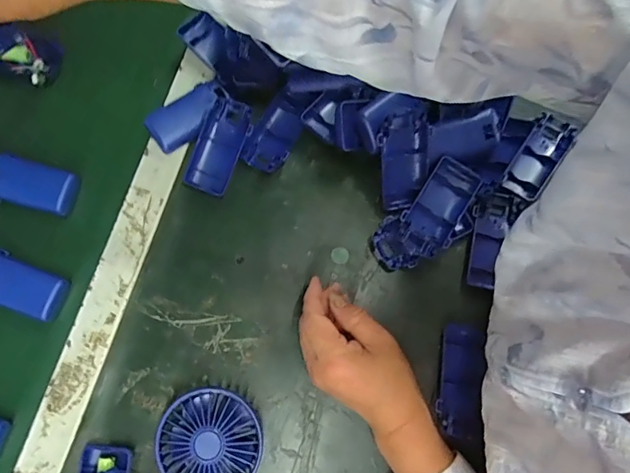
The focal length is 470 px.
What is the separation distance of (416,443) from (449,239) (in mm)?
183

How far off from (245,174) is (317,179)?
73 millimetres

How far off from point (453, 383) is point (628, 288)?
215 mm

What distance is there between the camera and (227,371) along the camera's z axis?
43.8 cm

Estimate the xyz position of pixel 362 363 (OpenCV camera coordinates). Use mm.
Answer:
(37, 102, 382)

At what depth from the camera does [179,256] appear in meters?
0.456

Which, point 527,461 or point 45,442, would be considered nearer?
point 527,461

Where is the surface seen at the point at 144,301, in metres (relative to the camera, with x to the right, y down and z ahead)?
(-0.164, 0.063, 0.443)

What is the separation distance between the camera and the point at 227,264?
1.507ft

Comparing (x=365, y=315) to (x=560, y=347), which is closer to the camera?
(x=560, y=347)

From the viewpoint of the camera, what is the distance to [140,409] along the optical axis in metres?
0.422

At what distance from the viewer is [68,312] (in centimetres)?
46.9

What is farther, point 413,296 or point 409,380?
point 413,296

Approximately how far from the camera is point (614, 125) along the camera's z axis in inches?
8.13

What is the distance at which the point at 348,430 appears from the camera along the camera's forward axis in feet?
1.415

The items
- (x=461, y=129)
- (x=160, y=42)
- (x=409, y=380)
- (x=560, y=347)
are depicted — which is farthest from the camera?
(x=160, y=42)

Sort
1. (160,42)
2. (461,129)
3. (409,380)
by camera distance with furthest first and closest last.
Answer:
(160,42) → (461,129) → (409,380)

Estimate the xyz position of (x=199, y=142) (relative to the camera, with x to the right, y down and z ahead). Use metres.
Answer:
(-0.116, -0.093, 0.463)

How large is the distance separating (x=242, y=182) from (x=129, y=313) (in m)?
0.168

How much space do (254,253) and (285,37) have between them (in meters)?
0.216

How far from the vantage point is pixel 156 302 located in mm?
445

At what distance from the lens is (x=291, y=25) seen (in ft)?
1.011
